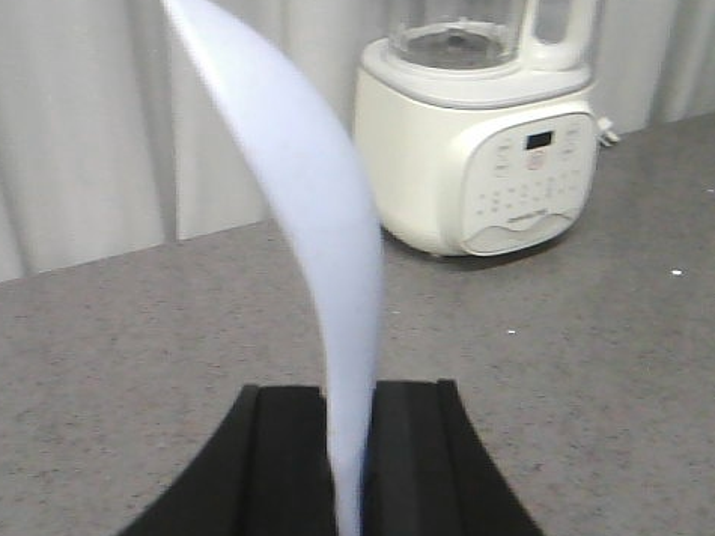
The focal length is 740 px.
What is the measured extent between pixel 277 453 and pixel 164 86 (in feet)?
2.109

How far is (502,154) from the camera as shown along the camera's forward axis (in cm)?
63.7

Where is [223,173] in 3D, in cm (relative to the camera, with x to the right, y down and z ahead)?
(-13.4, -9.4, 73.8)

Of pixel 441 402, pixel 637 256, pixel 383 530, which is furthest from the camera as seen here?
pixel 637 256

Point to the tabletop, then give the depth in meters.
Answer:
(666, 368), 0.604 meters

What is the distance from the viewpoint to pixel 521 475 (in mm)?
515

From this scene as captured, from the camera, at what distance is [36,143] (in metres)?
0.660

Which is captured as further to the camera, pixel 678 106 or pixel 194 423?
pixel 678 106

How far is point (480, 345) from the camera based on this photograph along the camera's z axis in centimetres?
62.5

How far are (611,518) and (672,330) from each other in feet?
0.708

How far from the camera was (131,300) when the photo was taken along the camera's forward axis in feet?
2.205

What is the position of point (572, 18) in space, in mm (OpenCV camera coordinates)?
(188, -218, 650)

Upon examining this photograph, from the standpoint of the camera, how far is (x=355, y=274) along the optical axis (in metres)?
0.097

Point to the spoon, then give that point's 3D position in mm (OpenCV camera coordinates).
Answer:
[319,204], at (-5, -8, 96)

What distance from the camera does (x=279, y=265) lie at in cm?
71.8

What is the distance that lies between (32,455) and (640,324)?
0.494m

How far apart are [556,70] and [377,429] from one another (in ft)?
2.066

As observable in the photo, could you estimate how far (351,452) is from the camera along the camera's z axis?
97 millimetres

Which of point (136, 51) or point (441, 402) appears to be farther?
point (136, 51)
